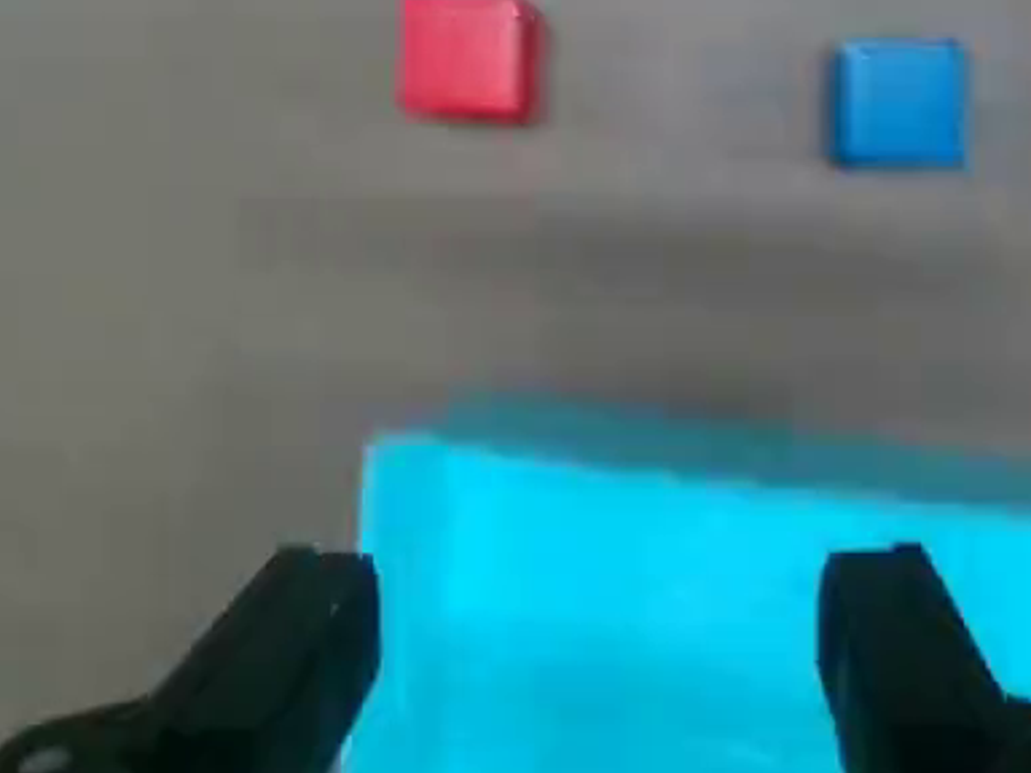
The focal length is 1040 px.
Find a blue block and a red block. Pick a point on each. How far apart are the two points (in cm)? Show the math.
Blue block: at (898, 89), depth ≈ 41.9 cm
Red block: at (468, 44), depth ≈ 42.4 cm
Gap in the image plane ≈ 17.5 cm
Depth gap = 42.4 - 41.9 = 0.5 cm
Straight-line distance = √(gap in the image plane² + depth gap²) = √(17.5² + 0.5²) = 17.5 cm
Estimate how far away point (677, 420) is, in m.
0.49
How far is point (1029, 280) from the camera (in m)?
0.47
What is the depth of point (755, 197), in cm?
47.5
